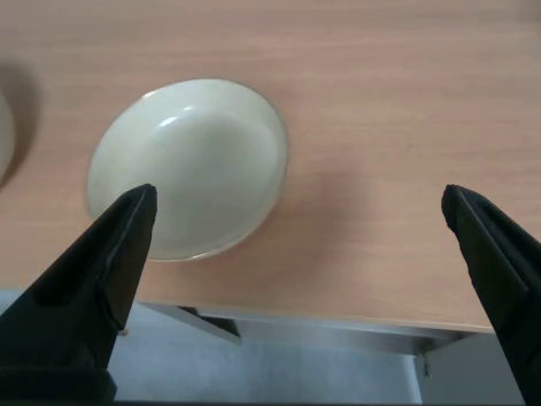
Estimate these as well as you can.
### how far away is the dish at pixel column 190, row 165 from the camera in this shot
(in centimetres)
29 cm

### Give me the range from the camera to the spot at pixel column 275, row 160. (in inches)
10 in

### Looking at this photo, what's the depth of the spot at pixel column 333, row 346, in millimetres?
853 mm

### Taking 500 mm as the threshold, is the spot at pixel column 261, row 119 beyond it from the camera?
Nope

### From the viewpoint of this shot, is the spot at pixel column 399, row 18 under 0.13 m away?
Nope

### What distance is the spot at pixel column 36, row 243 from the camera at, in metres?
0.29 m

